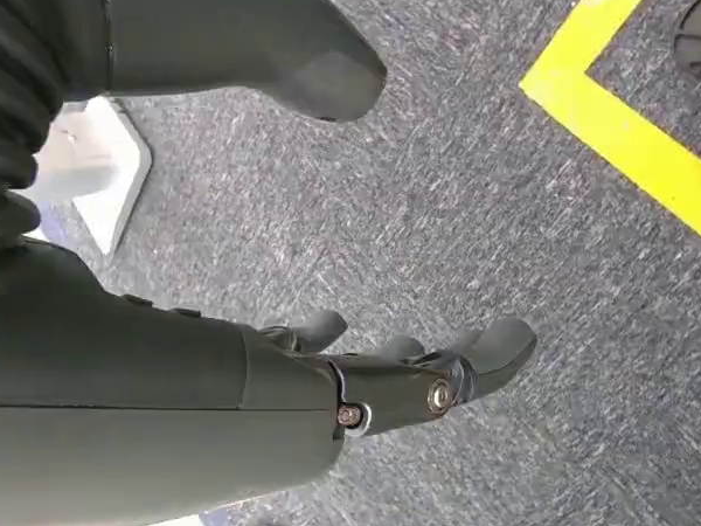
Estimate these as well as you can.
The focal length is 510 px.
[request] The surface at (x=575, y=228) is how far from the camera (centimetres)?
[reply] Approximately 53.9 centimeters
[request] How far away does the surface at (x=296, y=209) sit from the point where this was shot (centimetres)?
[reply] Approximately 81.3 centimeters
[request] how far away is the surface at (x=355, y=513) from the camera in this shot
(in centimetres)
[reply] Approximately 80.1 centimeters
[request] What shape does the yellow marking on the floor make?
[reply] An angled corner, like an L or V
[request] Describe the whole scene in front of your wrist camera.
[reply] Your dark robotic hand reaches in from the left, with its thumb and fingers spread apart over a speckled grey carpet. Bright yellow tape marks the floor at the upper right, next to part of a dark object at the edge of the view. A white object with a flat base is partly visible behind your hand on the left.
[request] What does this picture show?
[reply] It shows your dark robotic hand held open above a grey carpeted floor with a yellow marking and a partly hidden white object.
[request] camera to the carpet at (x=554, y=246) distance pls
(in centimetres)
[reply] Approximately 55.7 centimeters
